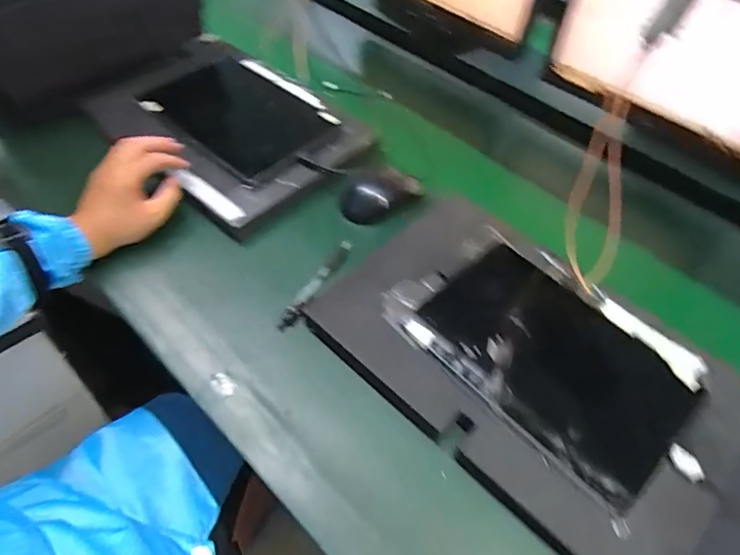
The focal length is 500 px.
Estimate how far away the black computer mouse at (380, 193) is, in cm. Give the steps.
Edge pixels: (344, 216), (414, 177)
Real size across the view ≈ 10.3 cm
Size in the image = √((414 − 344)² + (216 − 177)²) = 80 px
Distance = focal length × real size ÷ size in the image = 500 × 10.3 ÷ 80 = 64.4 cm
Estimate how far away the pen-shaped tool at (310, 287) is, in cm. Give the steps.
Edge pixels: (349, 242), (278, 330)
Real size across the view ≈ 12.8 cm
Size in the image = √((349 − 278)² + (330 − 242)²) = 113 px
Distance = focal length × real size ÷ size in the image = 500 × 12.8 ÷ 113 = 56.6 cm
